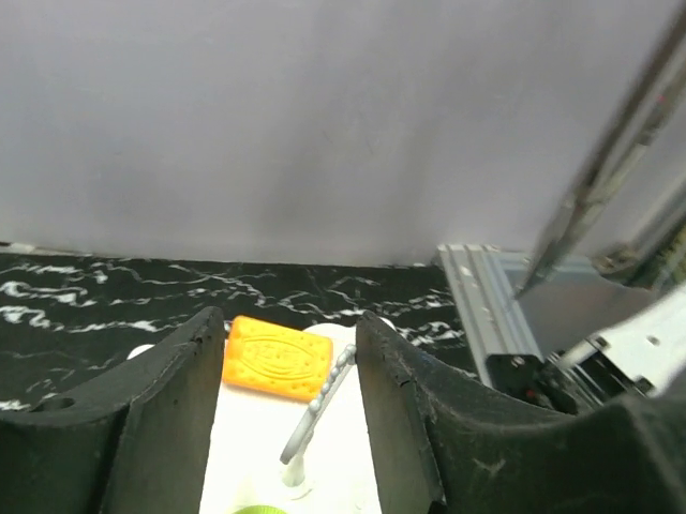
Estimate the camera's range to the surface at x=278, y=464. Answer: 21.3 cm
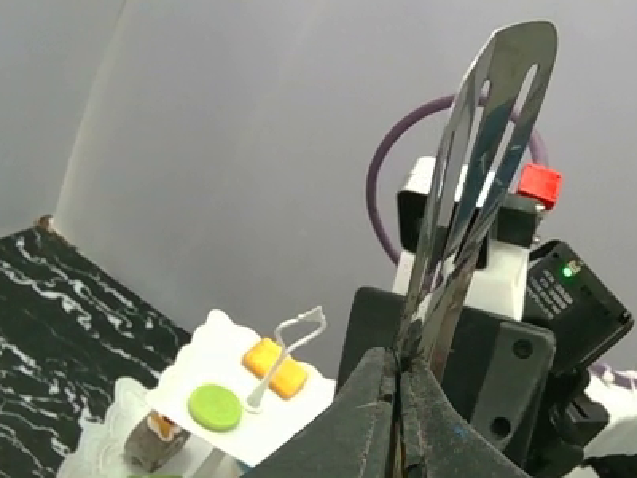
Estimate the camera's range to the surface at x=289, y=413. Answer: 59.9 cm
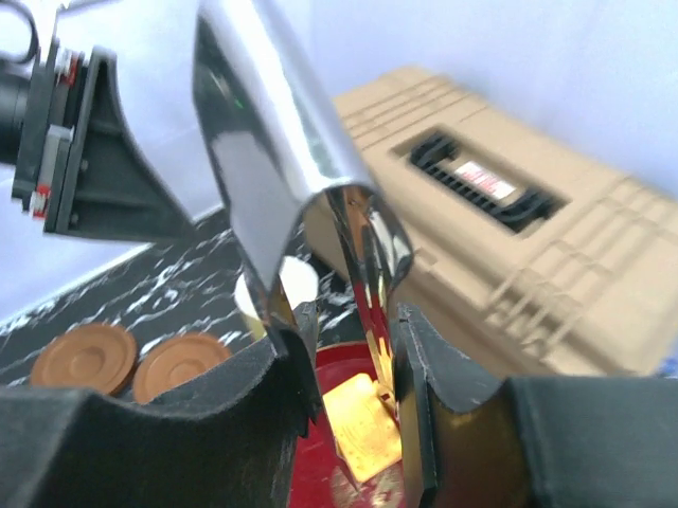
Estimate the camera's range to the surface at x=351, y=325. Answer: 58.2 cm
